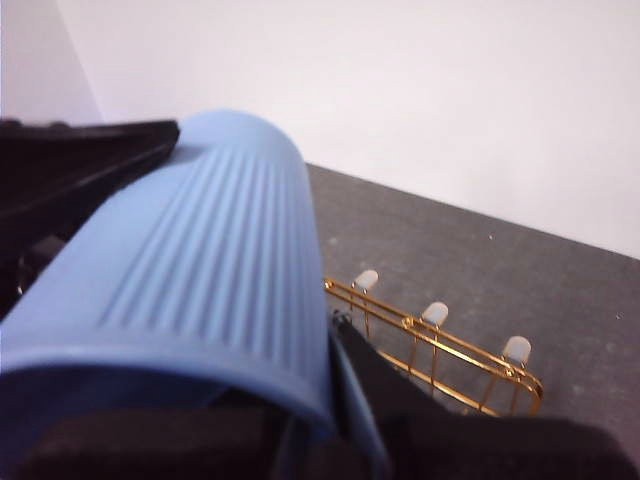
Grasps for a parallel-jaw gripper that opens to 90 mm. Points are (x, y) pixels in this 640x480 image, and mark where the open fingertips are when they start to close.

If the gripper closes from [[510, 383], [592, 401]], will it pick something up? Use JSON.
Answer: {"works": false, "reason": "finger_hits_object"}

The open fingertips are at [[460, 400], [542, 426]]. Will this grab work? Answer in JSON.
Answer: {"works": false, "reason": "slips"}

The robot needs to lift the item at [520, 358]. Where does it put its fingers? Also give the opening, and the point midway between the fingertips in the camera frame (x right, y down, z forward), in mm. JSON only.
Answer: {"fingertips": [[468, 363], [540, 372]], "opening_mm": 57, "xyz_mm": [150, 110, 386]}

